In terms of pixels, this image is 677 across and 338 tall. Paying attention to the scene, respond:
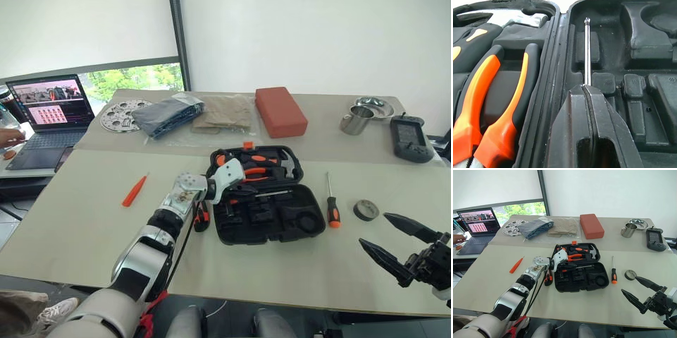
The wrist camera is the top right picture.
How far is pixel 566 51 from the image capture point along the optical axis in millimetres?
138

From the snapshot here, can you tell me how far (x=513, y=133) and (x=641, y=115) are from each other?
8.0 centimetres

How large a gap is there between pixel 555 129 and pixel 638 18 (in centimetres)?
15.1

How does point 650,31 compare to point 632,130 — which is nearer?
point 632,130

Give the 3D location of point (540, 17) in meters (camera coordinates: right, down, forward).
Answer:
(-0.027, -0.074, 0.182)

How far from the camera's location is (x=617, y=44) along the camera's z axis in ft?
0.544

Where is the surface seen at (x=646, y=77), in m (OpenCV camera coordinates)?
(0.061, -0.005, 0.123)

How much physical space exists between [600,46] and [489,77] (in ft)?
0.336

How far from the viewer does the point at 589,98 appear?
0.257 ft

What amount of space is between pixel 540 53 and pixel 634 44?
8.2cm

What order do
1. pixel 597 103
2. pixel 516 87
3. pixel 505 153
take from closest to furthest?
1. pixel 597 103
2. pixel 505 153
3. pixel 516 87

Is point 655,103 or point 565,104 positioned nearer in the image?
point 565,104

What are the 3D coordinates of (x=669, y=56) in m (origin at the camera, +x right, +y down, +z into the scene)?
(0.088, -0.023, 0.136)

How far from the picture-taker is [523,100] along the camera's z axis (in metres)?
0.111

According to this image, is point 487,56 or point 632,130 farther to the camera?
point 487,56

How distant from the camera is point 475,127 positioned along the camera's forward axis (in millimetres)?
106

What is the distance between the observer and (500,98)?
12.3 cm

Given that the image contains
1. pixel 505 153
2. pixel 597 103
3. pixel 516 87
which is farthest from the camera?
pixel 516 87

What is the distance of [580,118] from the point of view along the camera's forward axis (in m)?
0.063

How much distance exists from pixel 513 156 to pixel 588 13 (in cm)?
16.3

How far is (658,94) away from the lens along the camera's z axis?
110 mm

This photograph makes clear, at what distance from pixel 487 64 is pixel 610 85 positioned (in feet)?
0.324

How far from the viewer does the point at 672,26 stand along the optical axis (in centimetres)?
16.0
